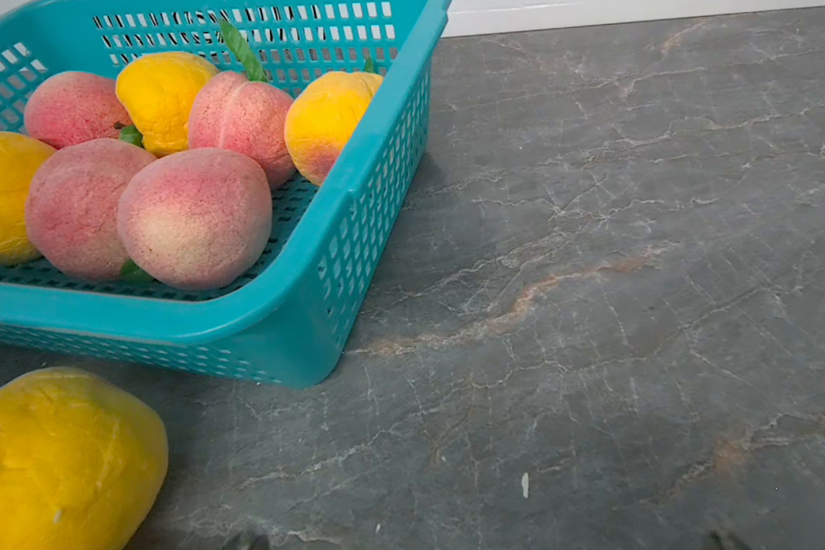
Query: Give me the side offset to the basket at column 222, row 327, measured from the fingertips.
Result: Just about 8.4 cm to the left.
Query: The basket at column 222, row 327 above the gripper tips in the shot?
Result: Yes.
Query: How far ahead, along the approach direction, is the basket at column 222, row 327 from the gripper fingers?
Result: 5.6 cm.
